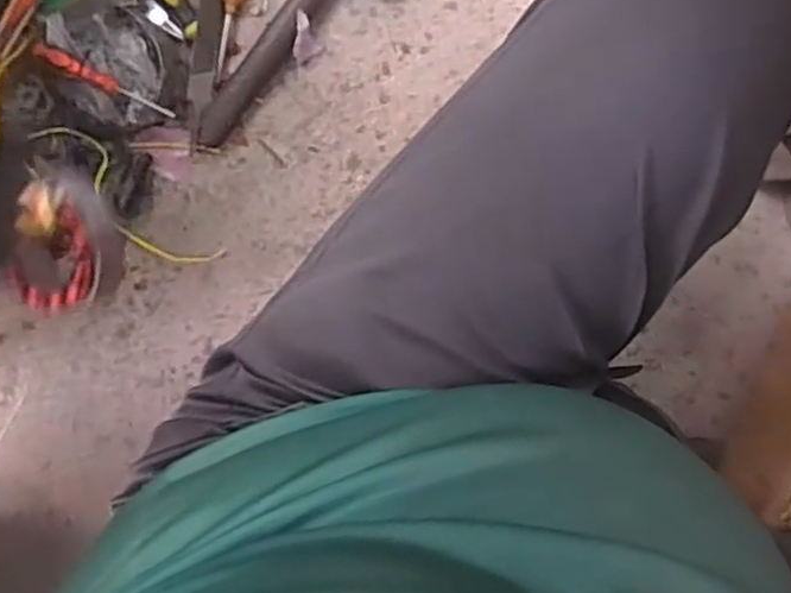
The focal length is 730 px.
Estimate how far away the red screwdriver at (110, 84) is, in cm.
72.2
